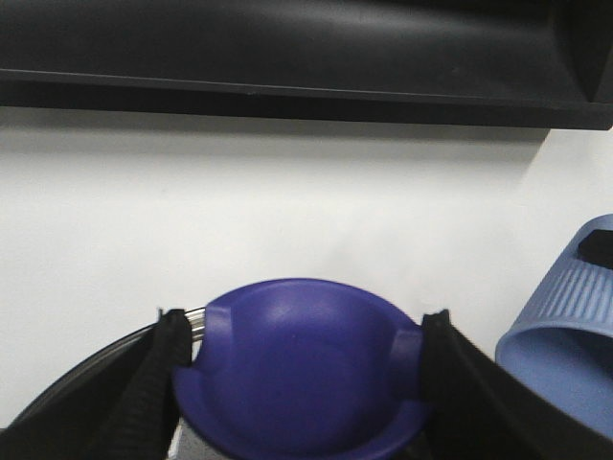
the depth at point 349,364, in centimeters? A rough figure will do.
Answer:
12 centimeters
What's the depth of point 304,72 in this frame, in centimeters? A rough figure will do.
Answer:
34 centimeters
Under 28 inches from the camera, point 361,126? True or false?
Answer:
true
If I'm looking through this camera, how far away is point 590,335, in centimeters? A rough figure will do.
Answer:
23 centimeters
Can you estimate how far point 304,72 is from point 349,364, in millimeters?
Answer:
261 millimeters
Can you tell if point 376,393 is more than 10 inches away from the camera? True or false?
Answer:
false
